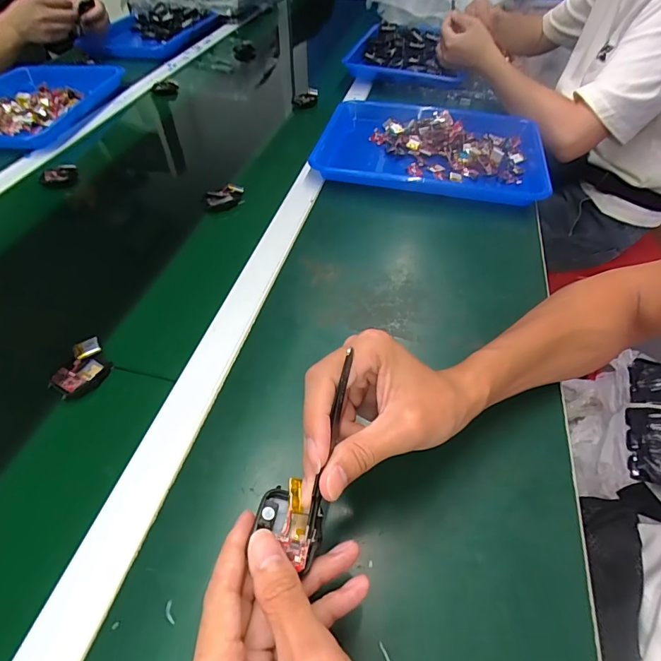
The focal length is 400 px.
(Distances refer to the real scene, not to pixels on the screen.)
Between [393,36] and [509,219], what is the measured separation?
618 mm

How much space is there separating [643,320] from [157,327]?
666 millimetres

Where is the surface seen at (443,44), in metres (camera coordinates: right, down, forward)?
(0.207, -0.524, 0.736)

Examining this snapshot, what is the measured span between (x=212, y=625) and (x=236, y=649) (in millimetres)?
15

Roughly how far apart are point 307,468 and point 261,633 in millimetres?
83

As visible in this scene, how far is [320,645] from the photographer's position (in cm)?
17.2

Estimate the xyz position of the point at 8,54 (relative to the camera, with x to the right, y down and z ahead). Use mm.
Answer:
(-645, -554, 807)

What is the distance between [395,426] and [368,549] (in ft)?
0.35

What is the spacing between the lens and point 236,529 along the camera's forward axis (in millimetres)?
224

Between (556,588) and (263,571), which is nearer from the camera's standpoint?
(263,571)

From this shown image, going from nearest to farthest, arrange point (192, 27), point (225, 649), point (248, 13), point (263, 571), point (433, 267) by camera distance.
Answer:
point (225, 649), point (263, 571), point (433, 267), point (192, 27), point (248, 13)

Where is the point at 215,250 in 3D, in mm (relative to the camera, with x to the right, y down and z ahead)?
(-175, -121, 609)

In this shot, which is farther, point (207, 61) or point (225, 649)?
point (207, 61)

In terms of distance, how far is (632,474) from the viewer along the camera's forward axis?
0.64m

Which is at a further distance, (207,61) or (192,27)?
(207,61)

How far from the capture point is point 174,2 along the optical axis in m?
1.09

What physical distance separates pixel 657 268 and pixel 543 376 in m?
0.15

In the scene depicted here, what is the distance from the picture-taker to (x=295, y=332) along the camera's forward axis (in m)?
0.41

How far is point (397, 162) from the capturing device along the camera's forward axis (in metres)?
0.61

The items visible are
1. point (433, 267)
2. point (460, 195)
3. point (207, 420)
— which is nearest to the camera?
point (207, 420)

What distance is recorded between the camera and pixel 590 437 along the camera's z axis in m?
0.83

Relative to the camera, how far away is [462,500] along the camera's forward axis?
11.83 inches

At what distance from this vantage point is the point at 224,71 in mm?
1193
